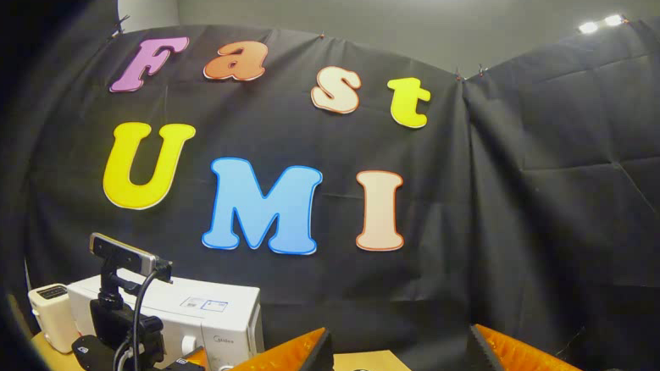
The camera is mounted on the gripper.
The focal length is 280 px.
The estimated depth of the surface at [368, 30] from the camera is fifty-six inches.
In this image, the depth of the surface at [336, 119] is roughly thirty-seven inches.
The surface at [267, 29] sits thirty-nine inches from the camera.
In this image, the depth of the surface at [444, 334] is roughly twenty-nine inches.
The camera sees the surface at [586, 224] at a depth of twenty inches.
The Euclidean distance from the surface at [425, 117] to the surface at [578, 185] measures twenty-six inches.
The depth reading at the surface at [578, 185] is twenty-two inches.
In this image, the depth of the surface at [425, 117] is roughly forty-one inches.
